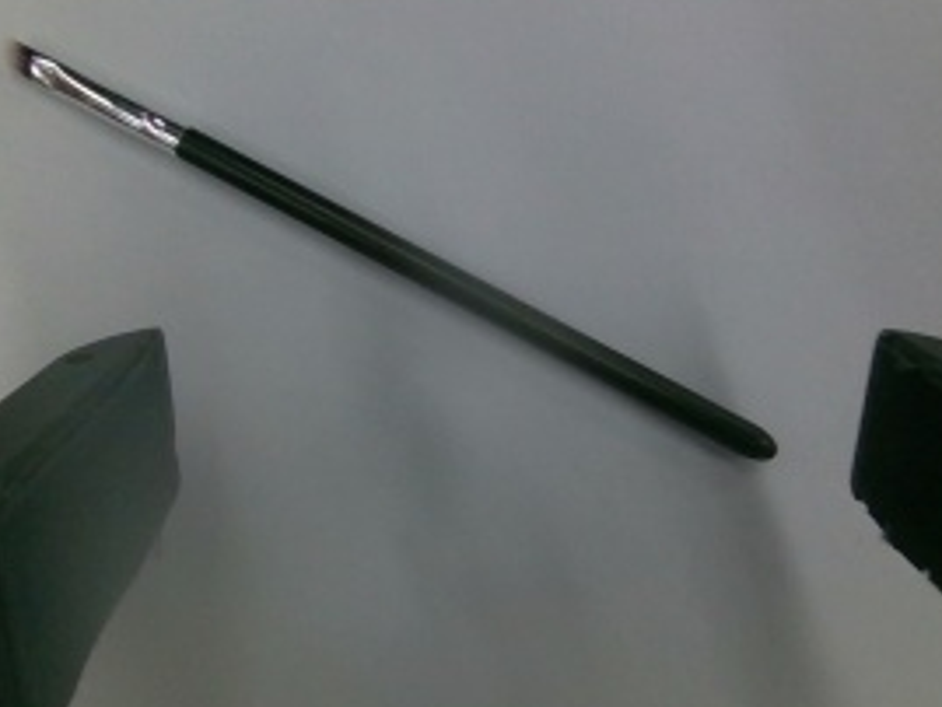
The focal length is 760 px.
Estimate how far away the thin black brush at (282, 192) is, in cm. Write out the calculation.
Physical size ≈ 15.3 cm
Endpoints: (15, 51), (776, 454)
Apparent size = sqrt((776 - 15)^2 + (454 - 51)^2) = 861 px
Depth = focal length * physical size / apparent size = 760 * 15.3 / 861 = 13.5 cm
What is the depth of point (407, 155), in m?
0.136
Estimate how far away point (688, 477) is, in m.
0.133
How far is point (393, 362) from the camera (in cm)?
13.4
